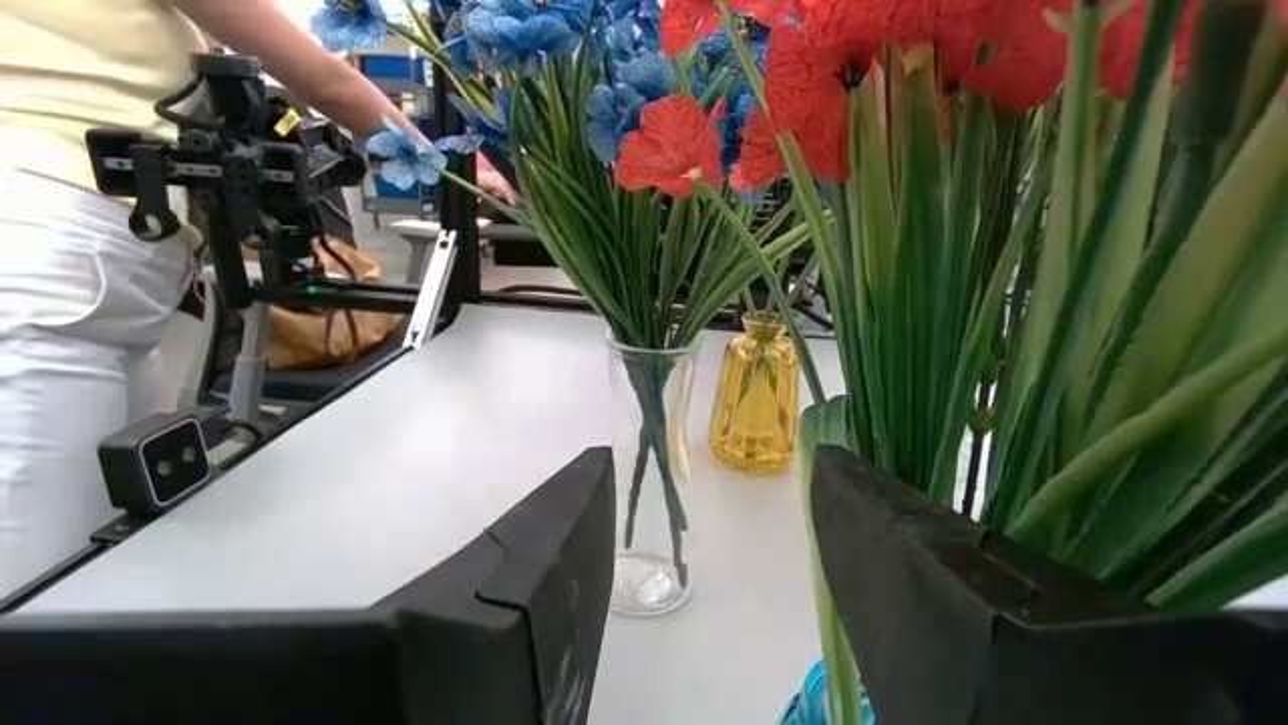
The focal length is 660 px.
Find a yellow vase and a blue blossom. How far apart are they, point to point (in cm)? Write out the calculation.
Yellow vase: pixel (753, 413), depth ≈ 46.8 cm
Blue blossom: pixel (337, 31), depth ≈ 22.7 cm
Gap across the image ≈ 23.8 cm
Depth gap = 46.8 - 22.7 = 24.1 cm
Straight-line distance = √(gap across the image² + depth gap²) = √(23.8² + 24.1²) = 33.9 cm
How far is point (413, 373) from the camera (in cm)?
61.3
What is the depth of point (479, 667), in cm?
4.8
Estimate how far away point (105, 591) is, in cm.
32.3
